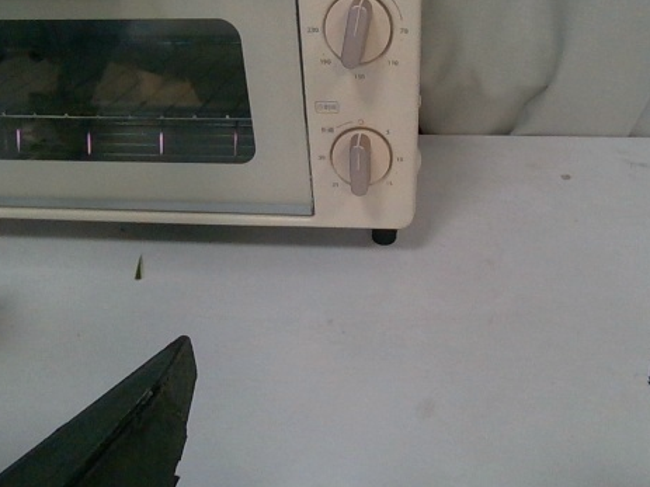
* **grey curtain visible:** true
